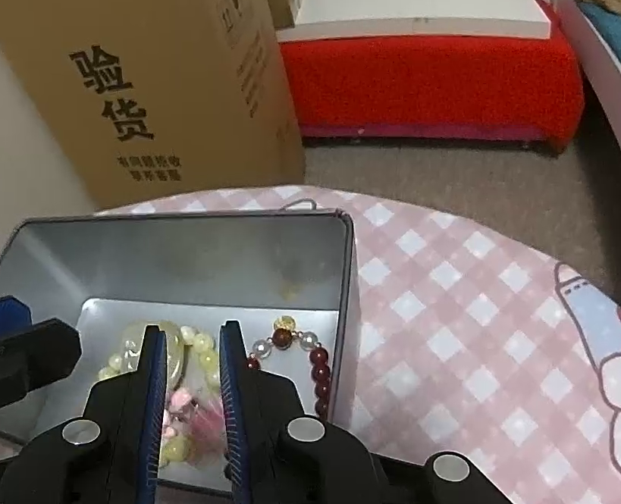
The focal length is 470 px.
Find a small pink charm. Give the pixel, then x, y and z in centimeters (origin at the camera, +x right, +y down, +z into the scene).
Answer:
[204,417], at (-4.1, 6.8, 18.1)

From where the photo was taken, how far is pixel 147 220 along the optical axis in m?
0.167

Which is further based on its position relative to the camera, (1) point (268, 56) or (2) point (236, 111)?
(1) point (268, 56)

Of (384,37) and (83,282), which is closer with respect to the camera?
(83,282)

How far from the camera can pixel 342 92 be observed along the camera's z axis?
1.131m

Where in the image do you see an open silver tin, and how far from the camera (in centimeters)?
(164, 258), 18.7 centimeters

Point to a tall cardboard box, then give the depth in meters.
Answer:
(142, 29), 0.659 meters

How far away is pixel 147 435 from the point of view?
0.077 m

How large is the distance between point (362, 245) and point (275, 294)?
5.4cm

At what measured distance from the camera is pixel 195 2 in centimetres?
62.6

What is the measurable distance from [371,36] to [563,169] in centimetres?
64.6

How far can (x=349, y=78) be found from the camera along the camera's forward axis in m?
1.095

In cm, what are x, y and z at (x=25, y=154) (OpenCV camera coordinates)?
(-59.0, -20.8, 83.8)

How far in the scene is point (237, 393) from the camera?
0.298 feet

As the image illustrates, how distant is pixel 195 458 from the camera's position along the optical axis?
0.172 metres

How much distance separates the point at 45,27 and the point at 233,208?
68.1cm

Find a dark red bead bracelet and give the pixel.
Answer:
(319, 358)

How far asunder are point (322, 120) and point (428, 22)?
1.283 feet

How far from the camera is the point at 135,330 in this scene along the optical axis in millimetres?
212

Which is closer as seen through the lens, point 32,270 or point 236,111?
point 32,270

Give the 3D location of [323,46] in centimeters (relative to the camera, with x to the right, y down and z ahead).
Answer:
(5.0, -48.0, 104.2)
